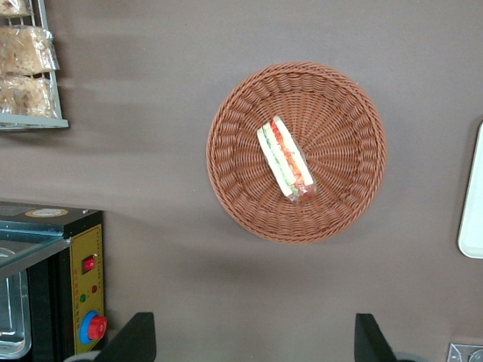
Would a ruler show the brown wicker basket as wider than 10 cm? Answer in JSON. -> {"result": true}
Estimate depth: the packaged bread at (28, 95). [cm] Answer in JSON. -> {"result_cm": 55.2}
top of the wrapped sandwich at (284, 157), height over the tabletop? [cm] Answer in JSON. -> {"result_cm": 13.0}
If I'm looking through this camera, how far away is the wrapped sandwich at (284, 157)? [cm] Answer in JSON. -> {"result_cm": 51.7}
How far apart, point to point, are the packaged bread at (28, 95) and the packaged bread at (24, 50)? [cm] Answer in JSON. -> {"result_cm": 6.9}
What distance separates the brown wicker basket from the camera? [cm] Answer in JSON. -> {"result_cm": 58.5}
